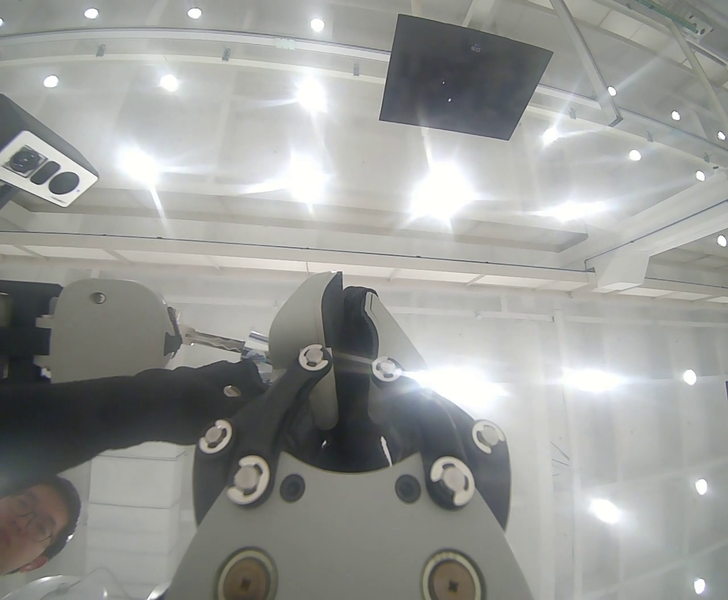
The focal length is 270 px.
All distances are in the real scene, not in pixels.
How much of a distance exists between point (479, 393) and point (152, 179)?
6528mm

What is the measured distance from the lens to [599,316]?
4.613 metres

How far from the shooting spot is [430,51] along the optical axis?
9.210 ft

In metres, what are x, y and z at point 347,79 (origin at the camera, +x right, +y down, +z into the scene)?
(-0.098, -3.477, 4.143)

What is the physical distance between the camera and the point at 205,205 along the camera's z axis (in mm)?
4794

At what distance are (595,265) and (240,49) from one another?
6.750 meters

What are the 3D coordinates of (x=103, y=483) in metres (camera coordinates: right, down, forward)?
(-4.211, 3.099, 4.187)

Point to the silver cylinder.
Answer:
[257,337]

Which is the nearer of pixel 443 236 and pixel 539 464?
pixel 539 464

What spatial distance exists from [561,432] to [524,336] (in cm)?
156.9

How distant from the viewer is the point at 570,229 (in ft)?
15.746

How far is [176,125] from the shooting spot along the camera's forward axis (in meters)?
4.158

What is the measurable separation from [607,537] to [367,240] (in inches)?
236.53

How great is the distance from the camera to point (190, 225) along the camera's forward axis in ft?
16.168

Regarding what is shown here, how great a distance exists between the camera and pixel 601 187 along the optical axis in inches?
177.16

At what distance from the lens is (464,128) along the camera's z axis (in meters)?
3.506
